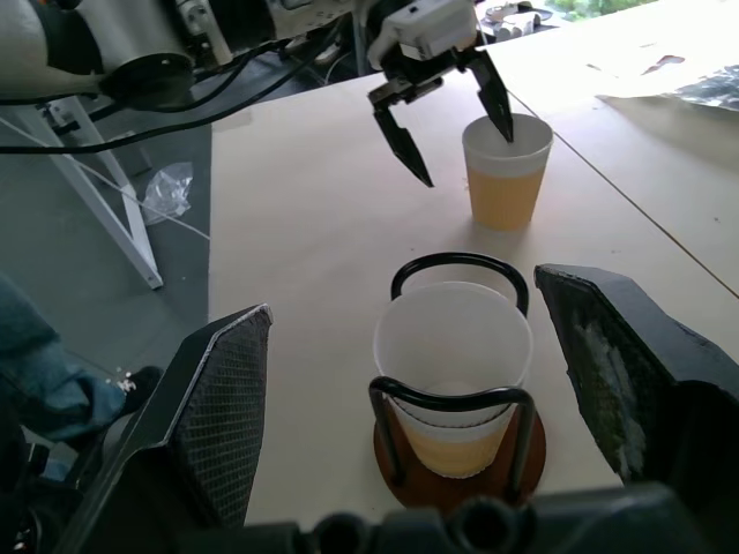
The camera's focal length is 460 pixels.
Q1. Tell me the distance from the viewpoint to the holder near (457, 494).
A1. 25.2 cm

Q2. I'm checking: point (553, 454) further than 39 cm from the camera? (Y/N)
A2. N

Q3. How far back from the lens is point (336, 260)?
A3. 40.1 cm

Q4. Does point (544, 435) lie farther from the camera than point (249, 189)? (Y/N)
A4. N

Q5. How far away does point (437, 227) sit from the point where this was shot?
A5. 41.8 cm

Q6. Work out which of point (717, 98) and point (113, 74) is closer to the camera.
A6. Point (113, 74)

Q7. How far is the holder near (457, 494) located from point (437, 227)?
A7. 23.6 cm

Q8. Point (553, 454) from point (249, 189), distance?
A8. 38.1 cm

